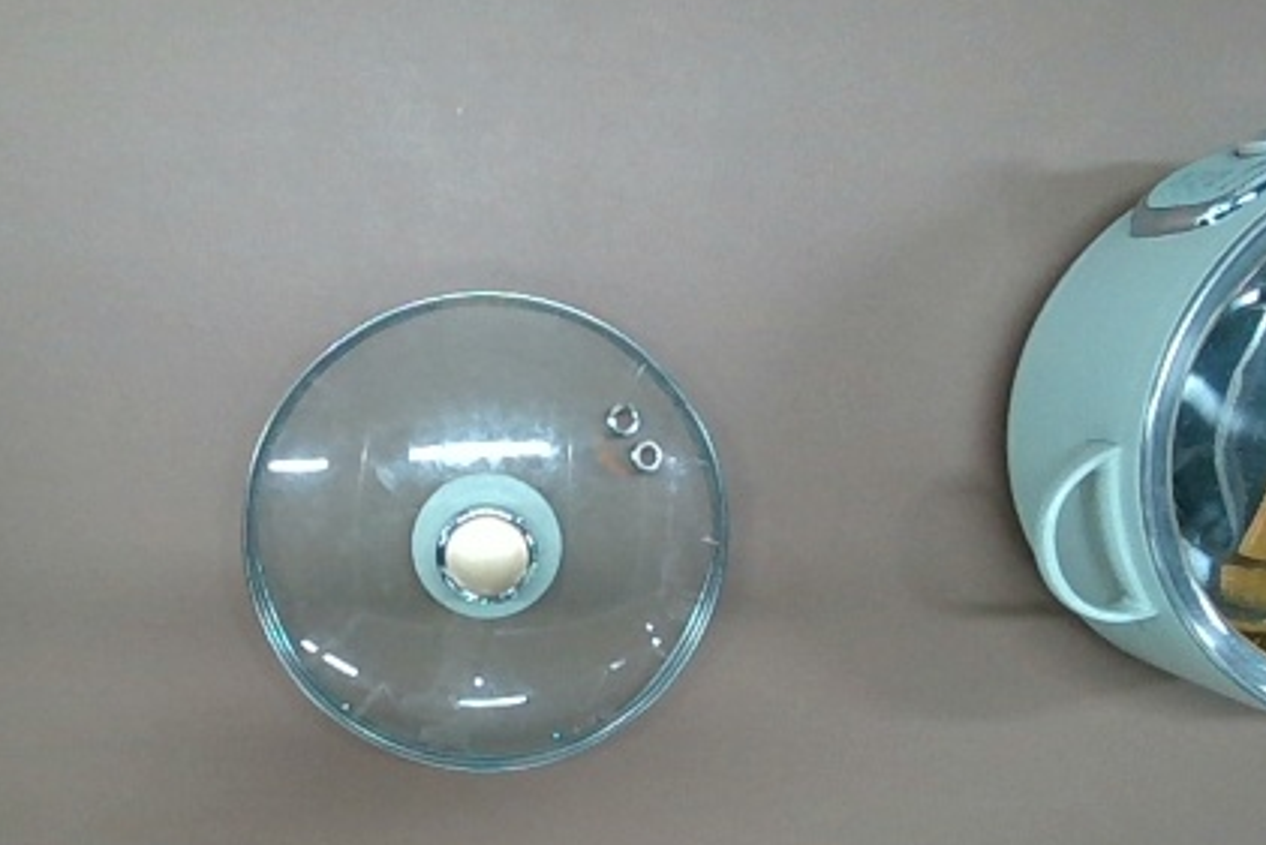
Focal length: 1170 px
Length of the straight line joining the pot at 1090,419 and the lid at 485,530? No need to be exact.
10 inches
With the gripper opened to 20 inches, will the lid at 485,530 fit between the fingers?
Yes
How far does the camera sit from the pot at 1090,419? No need to be exact.
19 inches
How far away does the lid at 485,530 sit from the point where this was shot? No need to be exact.
21 inches
